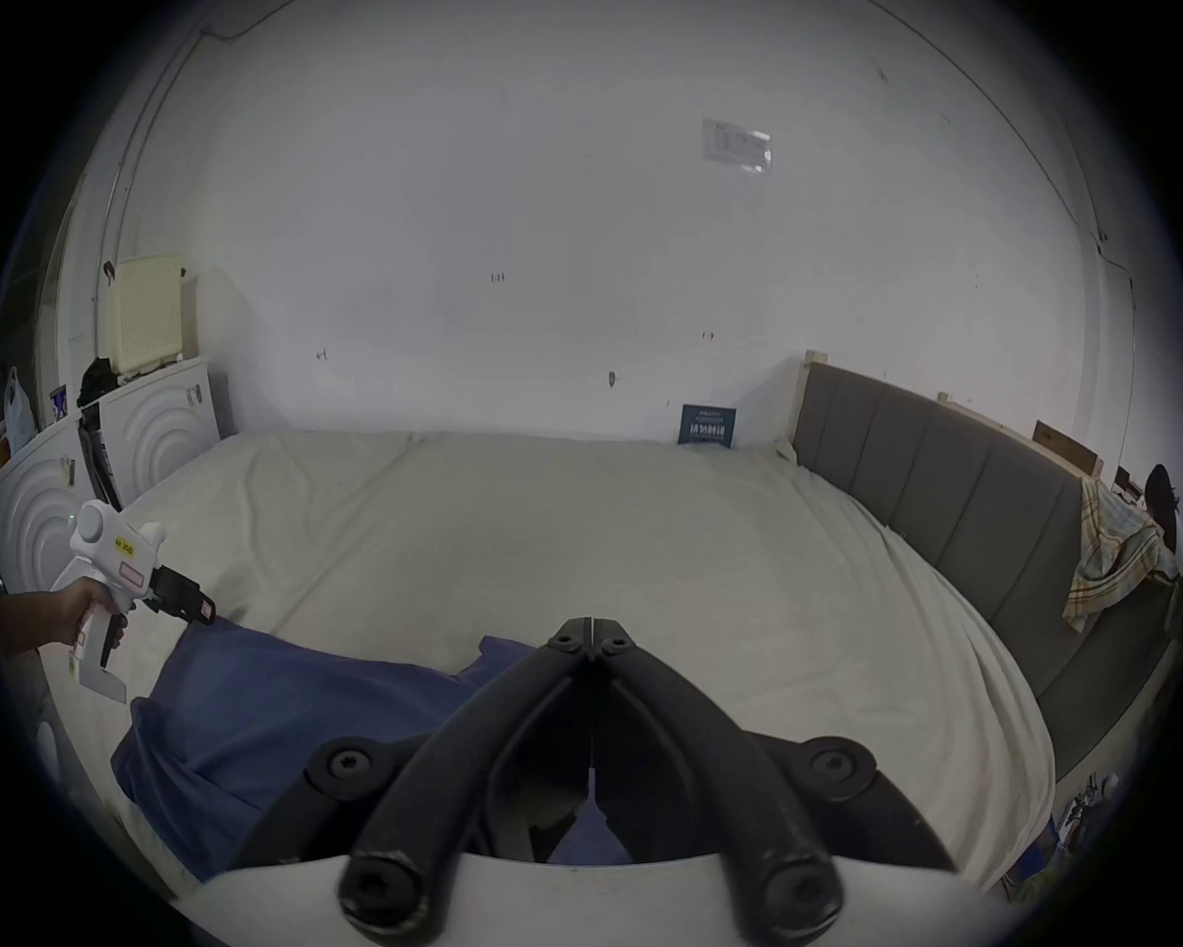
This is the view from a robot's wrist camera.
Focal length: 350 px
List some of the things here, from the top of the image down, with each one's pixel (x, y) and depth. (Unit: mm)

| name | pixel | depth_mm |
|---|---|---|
| dark blue book | [699, 423] | 1046 |
| beige bed sheet | [772, 590] | 440 |

